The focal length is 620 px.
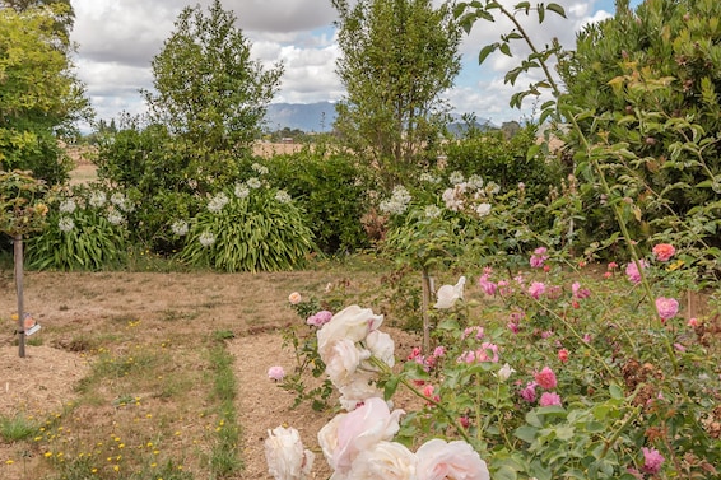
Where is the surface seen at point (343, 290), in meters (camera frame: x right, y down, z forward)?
(-0.12, 0.36, 4.39)

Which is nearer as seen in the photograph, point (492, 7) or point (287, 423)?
point (492, 7)

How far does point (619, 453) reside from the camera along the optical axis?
5.27 feet

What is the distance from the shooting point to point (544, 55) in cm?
149

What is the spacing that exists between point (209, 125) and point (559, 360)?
22.5ft

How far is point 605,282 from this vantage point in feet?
10.7

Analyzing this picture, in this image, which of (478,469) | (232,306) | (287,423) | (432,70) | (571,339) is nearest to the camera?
(478,469)

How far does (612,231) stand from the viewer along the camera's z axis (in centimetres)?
646

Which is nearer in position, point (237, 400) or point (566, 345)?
point (566, 345)

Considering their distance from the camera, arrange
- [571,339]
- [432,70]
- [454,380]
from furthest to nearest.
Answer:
1. [432,70]
2. [571,339]
3. [454,380]

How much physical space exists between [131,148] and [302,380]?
518cm

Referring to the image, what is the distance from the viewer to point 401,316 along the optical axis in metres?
4.74

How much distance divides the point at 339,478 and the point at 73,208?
759 cm

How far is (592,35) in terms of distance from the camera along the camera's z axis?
6177 millimetres

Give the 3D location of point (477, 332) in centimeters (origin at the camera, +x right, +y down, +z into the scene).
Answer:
(49, 39, 259)

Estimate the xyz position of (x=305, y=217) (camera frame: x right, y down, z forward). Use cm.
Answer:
(-74, -31, 836)

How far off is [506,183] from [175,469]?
631 cm

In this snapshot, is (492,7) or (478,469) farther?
(492,7)

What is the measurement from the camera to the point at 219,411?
3.83 meters

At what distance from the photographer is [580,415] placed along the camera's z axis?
1.22m

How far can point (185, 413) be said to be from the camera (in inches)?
150

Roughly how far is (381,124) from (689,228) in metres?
6.08

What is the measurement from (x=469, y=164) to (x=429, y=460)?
7.46m
